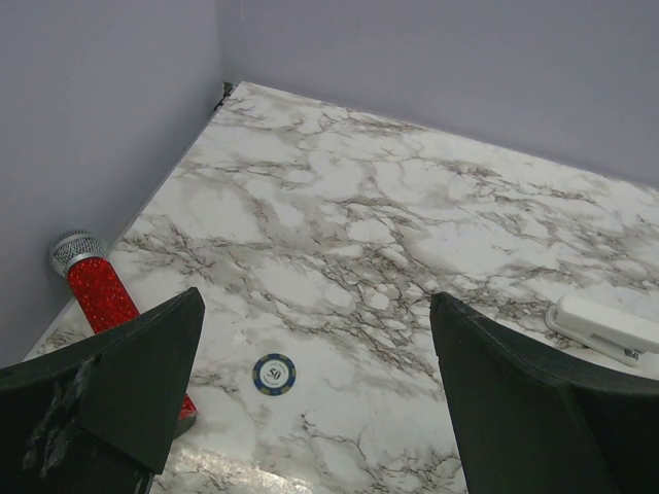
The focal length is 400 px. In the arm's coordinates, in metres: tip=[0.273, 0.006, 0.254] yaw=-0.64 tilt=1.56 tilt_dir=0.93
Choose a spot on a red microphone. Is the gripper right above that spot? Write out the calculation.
Red microphone: at (78, 256)
Going straight down, the gripper lands at: (284, 456)
Gap right in the picture ≈ -0.208 m
Gap up in the picture ≈ 0.156 m
Picture right, in the arm's axes = (cos(yaw), sin(yaw)) = (cos(-0.64), sin(-0.64)) = (0.802, -0.597)
Picture up, in the arm's axes = (-sin(yaw), cos(yaw)) = (0.597, 0.802)
Move = gap right * picture right + gap up * picture up = -0.208 * (0.802, -0.597) + 0.156 * (0.597, 0.802) = (-0.074, 0.249) m
Goal = tip + move = (0.273, 0.006) + (-0.074, 0.249) = (0.199, 0.255) m
Distance to move = sqrt((-0.074)^2 + 0.249^2) = 0.260 m
Lined up (within 0.02 m)? 0.260 >= 0.02, so no
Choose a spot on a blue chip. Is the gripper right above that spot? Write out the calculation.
Blue chip: at (273, 375)
Going straight down, the gripper lands at: (284, 456)
Gap right in the picture ≈ -0.016 m
Gap up in the picture ≈ 0.069 m
Picture right, in the arm's axes = (cos(yaw), sin(yaw)) = (cos(-0.64), sin(-0.64)) = (0.802, -0.597)
Picture up, in the arm's axes = (-sin(yaw), cos(yaw)) = (0.597, 0.802)
Move = gap right * picture right + gap up * picture up = -0.016 * (0.802, -0.597) + 0.069 * (0.597, 0.802) = (0.028, 0.065) m
Goal = tip + move = (0.273, 0.006) + (0.028, 0.065) = (0.301, 0.071) m
Distance to move = sqrt(0.028^2 + 0.065^2) = 0.071 m
Lined up (within 0.02 m)? 0.071 >= 0.02, so no
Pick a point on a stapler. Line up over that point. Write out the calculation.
Stapler: at (614, 333)
Going straight down, the gripper lands at: (284, 456)
Gap right in the picture ≈ 0.324 m
Gap up in the picture ≈ 0.114 m
Picture right, in the arm's axes = (cos(yaw), sin(yaw)) = (cos(-0.64), sin(-0.64)) = (0.802, -0.597)
Picture up, in the arm's axes = (-sin(yaw), cos(yaw)) = (0.597, 0.802)
Move = gap right * picture right + gap up * picture up = 0.324 * (0.802, -0.597) + 0.114 * (0.597, 0.802) = (0.328, -0.102) m
Goal = tip + move = (0.273, 0.006) + (0.328, -0.102) = (0.601, -0.096) m
Distance to move = sqrt(0.328^2 + (-0.102)^2) = 0.343 m
Lined up already (within 0.02 m)? 0.343 >= 0.02, so no
